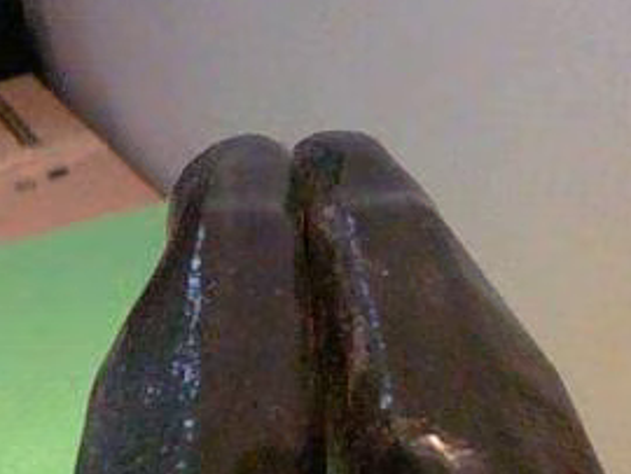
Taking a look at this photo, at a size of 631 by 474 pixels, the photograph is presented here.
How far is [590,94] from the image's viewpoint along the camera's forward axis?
1.222 feet

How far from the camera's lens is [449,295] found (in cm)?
7.1

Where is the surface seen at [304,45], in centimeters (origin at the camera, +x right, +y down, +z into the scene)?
(-0.7, -11.0, 53.8)

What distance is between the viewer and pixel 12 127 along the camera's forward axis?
907 mm

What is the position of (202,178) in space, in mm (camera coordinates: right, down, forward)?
(-10, -5, 84)

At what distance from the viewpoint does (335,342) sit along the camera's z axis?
7.0cm

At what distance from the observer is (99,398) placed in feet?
0.225

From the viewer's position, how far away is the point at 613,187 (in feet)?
1.250

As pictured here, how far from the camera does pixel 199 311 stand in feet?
0.221

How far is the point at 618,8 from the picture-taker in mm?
346

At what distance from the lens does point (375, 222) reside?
7.7cm

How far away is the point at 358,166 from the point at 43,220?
0.737 metres

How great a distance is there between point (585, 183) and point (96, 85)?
59.4 centimetres

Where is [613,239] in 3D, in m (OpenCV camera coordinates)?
(0.116, 0.000, 0.391)
